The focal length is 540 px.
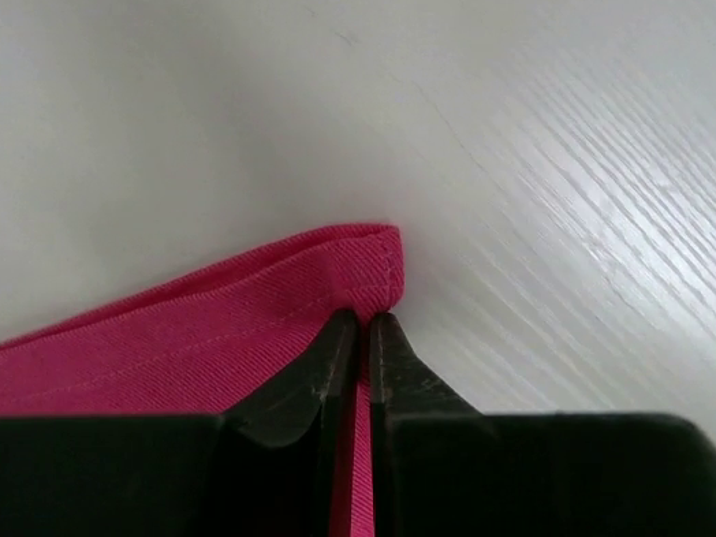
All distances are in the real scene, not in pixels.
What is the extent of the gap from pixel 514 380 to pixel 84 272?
0.129m

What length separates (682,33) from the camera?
0.120 metres

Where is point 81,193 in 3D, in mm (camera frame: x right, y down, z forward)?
(-77, -21, 153)

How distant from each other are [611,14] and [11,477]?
140 millimetres

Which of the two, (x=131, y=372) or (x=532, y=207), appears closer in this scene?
(x=532, y=207)

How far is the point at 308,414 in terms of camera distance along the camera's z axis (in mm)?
78

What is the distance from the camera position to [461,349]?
5.92 inches

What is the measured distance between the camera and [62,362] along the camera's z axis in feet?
0.540

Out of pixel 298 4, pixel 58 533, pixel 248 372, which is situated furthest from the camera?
pixel 248 372

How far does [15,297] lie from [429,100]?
135 mm

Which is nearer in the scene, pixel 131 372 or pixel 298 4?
pixel 298 4

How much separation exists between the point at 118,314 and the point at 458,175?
10.5 cm

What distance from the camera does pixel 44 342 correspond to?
0.534 ft

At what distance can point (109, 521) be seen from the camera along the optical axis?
1.22 inches

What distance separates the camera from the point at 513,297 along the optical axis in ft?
0.473

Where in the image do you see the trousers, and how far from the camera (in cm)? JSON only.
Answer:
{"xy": [153, 351], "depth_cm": 15.9}

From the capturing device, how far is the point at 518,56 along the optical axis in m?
0.127

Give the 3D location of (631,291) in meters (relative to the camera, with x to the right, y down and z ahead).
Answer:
(0.073, 0.006, 0.139)
